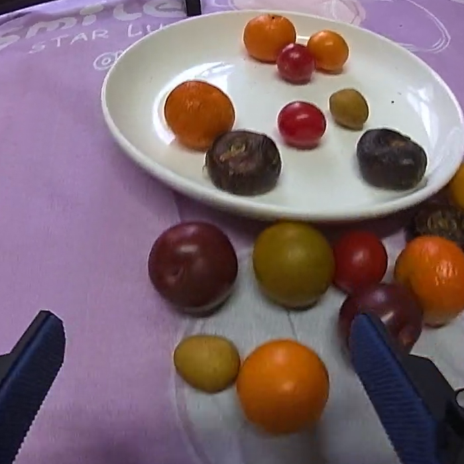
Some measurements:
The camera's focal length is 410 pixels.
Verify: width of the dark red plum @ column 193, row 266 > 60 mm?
No.
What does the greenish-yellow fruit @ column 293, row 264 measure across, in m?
About 0.04 m, judging by the image.
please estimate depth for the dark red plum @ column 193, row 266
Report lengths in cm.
Its depth is about 18 cm.
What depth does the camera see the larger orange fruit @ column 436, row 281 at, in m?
I'd say 0.16 m.
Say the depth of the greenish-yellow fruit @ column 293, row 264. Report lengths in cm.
Approximately 18 cm.
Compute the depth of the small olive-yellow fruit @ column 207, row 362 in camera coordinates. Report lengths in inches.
Its depth is about 6 in.
